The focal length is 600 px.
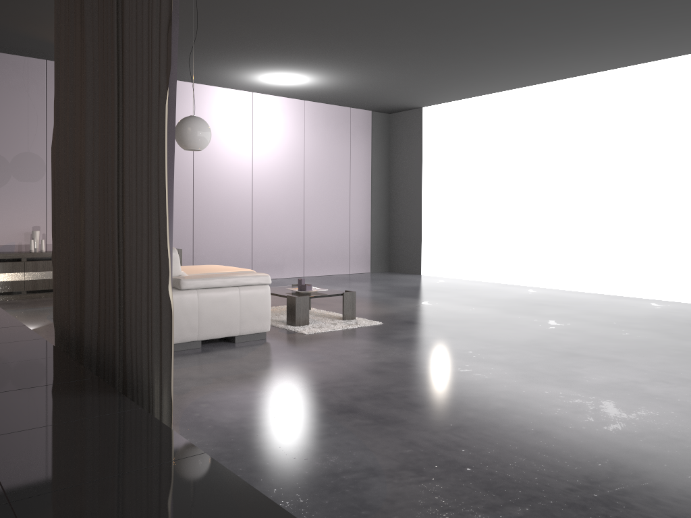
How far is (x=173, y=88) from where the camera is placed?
107 inches

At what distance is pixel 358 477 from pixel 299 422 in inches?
26.1

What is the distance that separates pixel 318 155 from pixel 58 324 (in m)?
7.01

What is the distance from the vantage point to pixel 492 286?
29.3 ft

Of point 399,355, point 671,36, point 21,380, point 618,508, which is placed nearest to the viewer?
point 618,508

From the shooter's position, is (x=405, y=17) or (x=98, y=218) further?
(x=405, y=17)

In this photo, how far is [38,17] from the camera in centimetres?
602

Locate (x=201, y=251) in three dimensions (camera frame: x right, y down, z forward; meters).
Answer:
(-2.17, 0.33, 9.01)

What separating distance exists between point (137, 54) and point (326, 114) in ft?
26.2

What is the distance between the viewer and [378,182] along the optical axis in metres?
11.2

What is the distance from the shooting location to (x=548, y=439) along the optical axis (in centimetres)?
267

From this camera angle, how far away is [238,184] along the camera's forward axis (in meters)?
9.37

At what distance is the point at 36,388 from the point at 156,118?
117cm

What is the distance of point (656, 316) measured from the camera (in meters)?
6.16

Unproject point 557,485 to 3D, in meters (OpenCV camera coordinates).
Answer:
(0.78, 0.94, 2.20)

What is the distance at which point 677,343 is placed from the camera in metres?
4.80

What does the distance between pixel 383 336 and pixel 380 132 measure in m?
6.79

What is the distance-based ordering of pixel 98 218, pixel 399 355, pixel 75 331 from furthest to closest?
pixel 399 355, pixel 75 331, pixel 98 218

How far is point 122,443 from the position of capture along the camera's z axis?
1789 millimetres

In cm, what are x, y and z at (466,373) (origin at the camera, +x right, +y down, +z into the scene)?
(77, 92, 380)

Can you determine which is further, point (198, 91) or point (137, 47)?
point (198, 91)

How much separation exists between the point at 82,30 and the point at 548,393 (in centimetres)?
329

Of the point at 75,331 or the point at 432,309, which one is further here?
the point at 432,309
